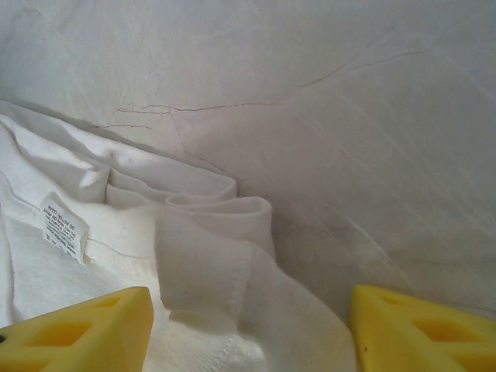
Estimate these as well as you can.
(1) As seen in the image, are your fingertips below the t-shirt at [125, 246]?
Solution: Yep
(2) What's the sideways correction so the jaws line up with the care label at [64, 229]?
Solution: 8.0 cm left
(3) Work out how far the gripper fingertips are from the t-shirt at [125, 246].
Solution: 5.5 cm
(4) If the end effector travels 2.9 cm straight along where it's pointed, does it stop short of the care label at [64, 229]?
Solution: Yep
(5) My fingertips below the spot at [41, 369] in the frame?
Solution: Nope
